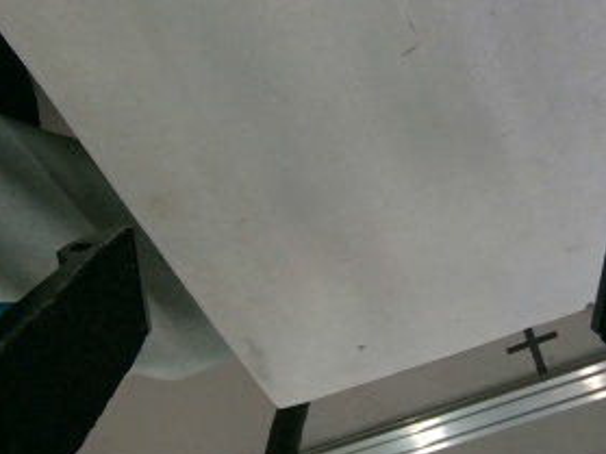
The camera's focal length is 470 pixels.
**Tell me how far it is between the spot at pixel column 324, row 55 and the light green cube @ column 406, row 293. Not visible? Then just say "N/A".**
N/A

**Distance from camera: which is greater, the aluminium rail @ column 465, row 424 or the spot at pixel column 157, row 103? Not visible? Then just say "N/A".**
The aluminium rail @ column 465, row 424.

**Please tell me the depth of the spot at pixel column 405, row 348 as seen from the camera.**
167 millimeters.

